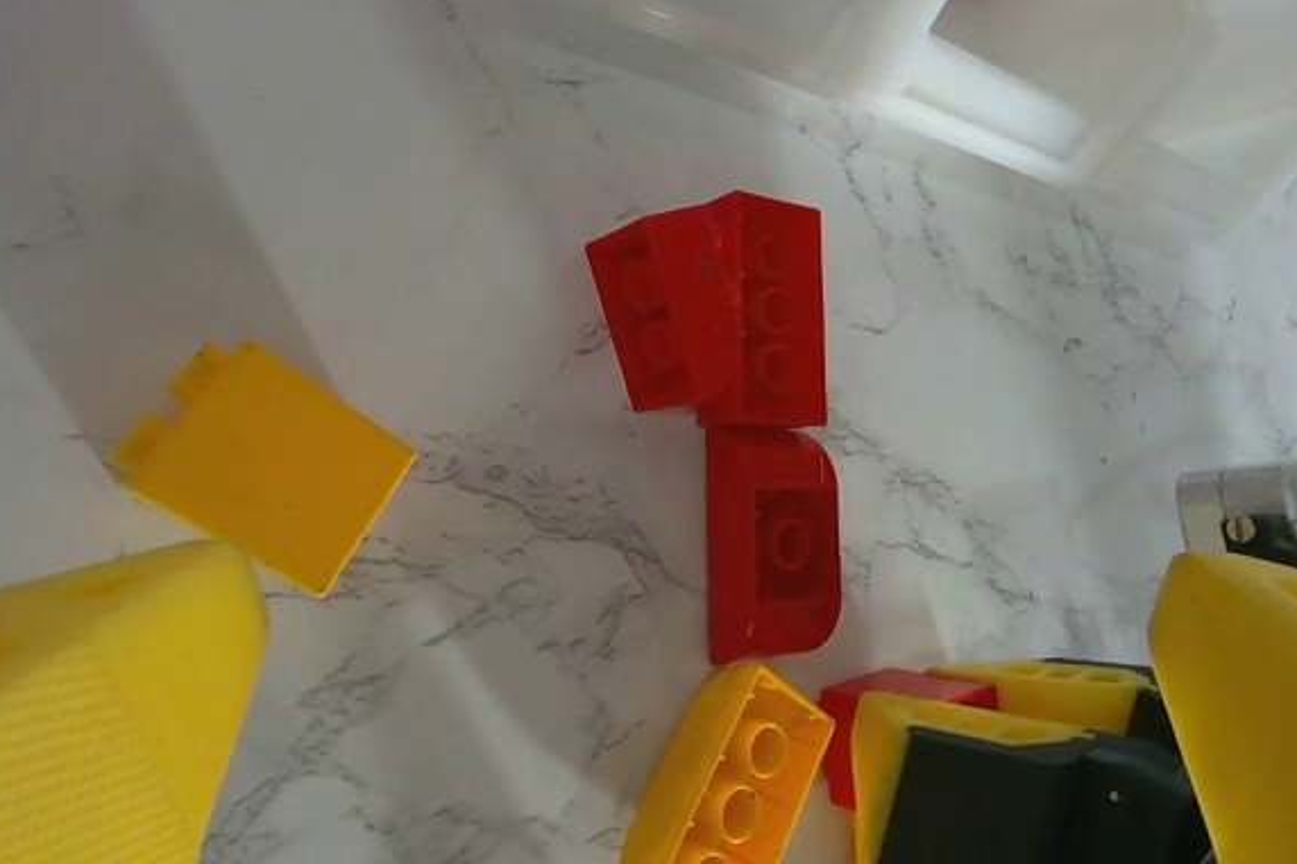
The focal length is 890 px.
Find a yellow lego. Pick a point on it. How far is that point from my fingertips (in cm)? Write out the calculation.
Where the fingertips would meet: at (706, 592), depth ≈ 9.5 cm
Yellow lego: at (270, 466), depth ≈ 15.9 cm
Forward = object depth − fingertip depth = 15.9 − 9.5 = 6.4 cm
Right of the fingertips ≈ -7.8 cm
Down from the fingertips ≈ -0.3 cm
Total distance = √(forward² + right² + down²) = √(6.4² + (-7.8)² + (-0.3)²) = 10.1 cm
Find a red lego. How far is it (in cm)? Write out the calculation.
Position in the image: (774, 545)
Opposite edges: (774, 429), (774, 654)
Span in pixels = 654 − 429 = 225 px
Physical span ≈ 5.9 cm
Depth = focal length × physical span / span in pixels = 890 × 5.9 / 225 = 23.3 cm
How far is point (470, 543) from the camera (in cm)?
21.0
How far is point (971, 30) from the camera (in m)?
0.357
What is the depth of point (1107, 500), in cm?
36.5
